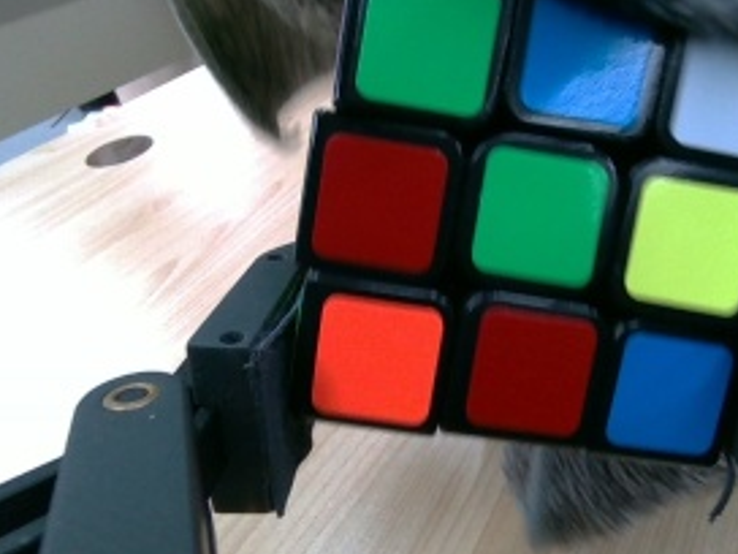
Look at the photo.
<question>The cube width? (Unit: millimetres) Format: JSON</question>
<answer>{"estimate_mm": 16}</answer>
